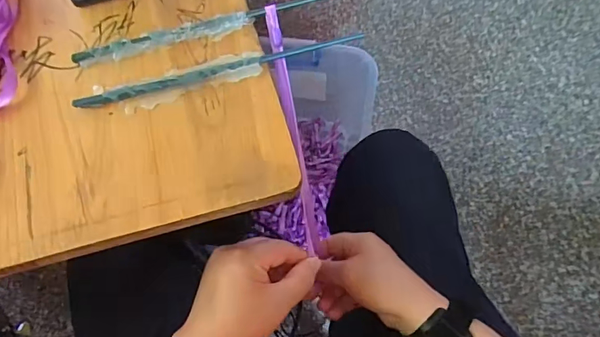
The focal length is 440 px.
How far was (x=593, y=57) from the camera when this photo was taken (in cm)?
130.1

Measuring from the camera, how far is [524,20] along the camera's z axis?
4.406 ft

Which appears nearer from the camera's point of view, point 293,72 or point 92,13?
point 92,13

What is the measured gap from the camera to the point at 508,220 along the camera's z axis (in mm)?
1072

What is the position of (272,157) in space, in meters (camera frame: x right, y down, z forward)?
(-0.022, -0.008, 0.325)

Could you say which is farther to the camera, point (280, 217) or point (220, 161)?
point (280, 217)

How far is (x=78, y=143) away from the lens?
328 mm

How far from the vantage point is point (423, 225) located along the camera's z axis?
620 mm

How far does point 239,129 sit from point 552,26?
1.300 meters

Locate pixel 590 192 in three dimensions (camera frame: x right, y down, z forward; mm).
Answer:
(666, 60, 1111)

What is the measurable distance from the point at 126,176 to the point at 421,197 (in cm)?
42.2

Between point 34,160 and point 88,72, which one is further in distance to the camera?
point 88,72

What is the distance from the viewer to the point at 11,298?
0.961 metres

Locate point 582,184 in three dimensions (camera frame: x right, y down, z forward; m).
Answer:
(0.654, 0.040, 1.121)

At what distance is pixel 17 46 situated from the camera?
1.206 ft

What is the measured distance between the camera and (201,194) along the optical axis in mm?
310

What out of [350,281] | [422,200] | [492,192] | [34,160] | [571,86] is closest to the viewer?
[34,160]

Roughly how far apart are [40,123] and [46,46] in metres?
0.078

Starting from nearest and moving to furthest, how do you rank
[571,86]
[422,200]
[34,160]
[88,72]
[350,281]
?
[34,160], [88,72], [350,281], [422,200], [571,86]

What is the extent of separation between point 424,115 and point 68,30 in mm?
972

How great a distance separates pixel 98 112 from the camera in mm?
341

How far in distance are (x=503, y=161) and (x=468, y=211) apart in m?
0.164

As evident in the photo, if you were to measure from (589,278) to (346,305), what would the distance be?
795 mm
